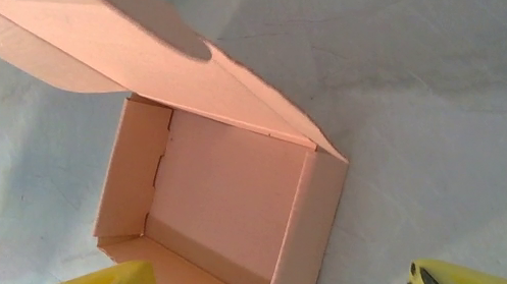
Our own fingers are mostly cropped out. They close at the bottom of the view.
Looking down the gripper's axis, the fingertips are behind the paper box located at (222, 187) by 6 inches.
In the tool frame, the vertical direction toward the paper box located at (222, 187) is down.
